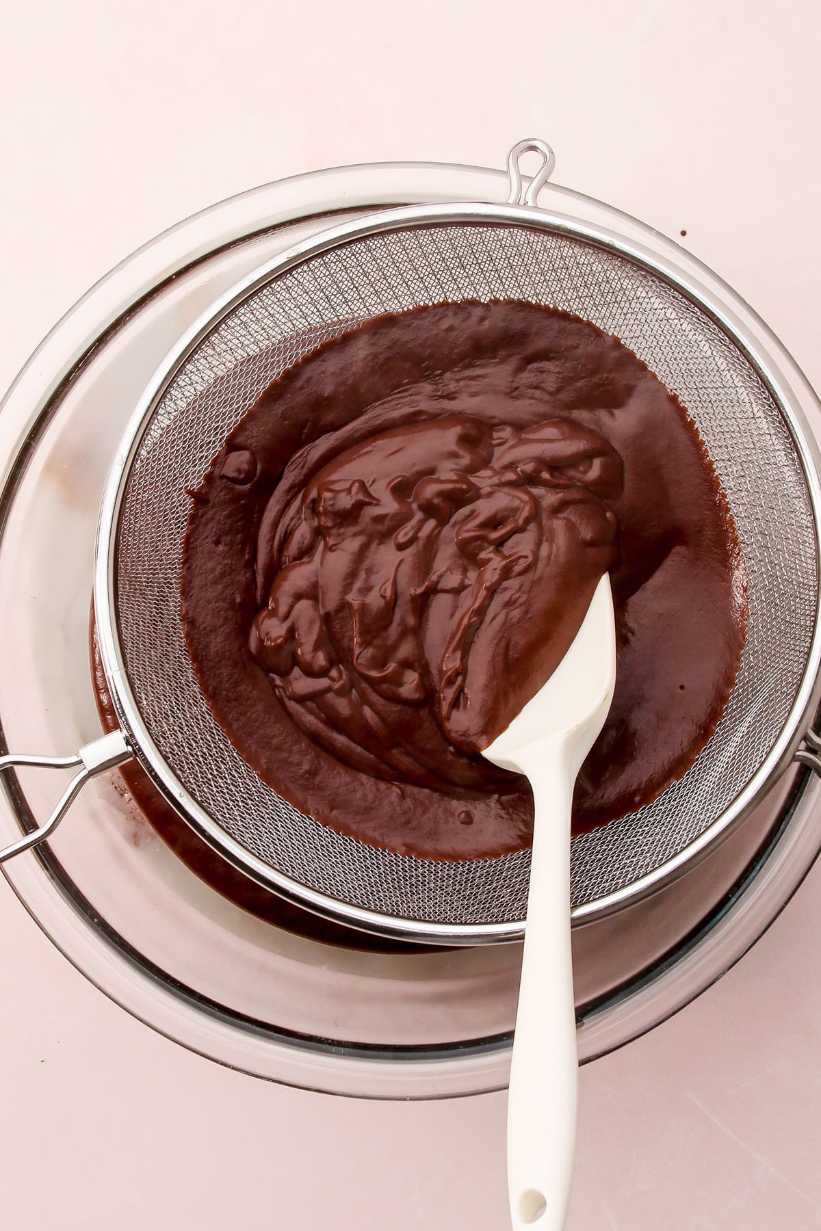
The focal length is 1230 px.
### How much distance separates the camera from the spatula head? A rough figure will do.
13 in

### How far back from the lens is pixel (355, 1002)? A rough figure will do.
15 in

### Looking at this photo, is pixel (570, 741) farther from the camera than pixel (33, 650)? Reply YES or NO.
NO

### need distance pixel (33, 650) to the spatula head at pixel (568, 695)
A rough figure will do.
7 in

